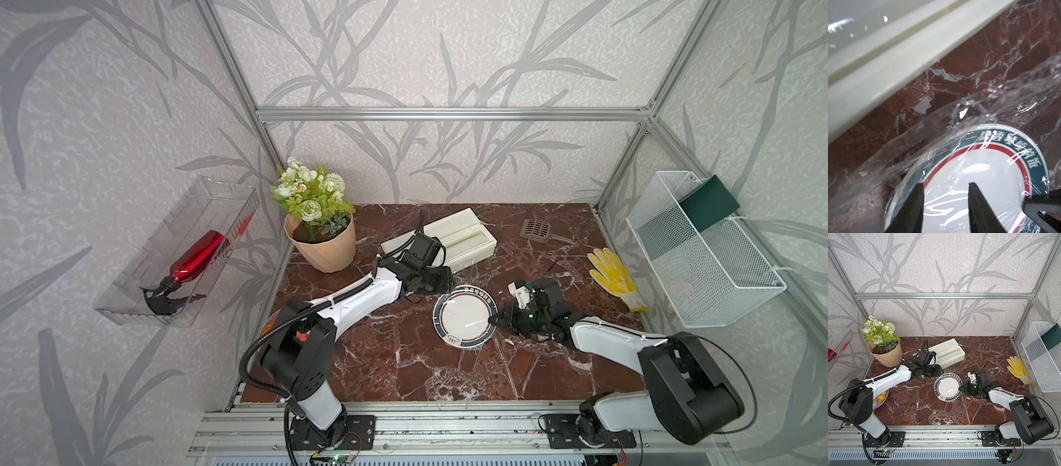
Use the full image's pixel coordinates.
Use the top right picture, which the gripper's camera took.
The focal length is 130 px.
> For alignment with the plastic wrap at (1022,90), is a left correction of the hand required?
No.
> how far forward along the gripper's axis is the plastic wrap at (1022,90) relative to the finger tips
0.14 metres.
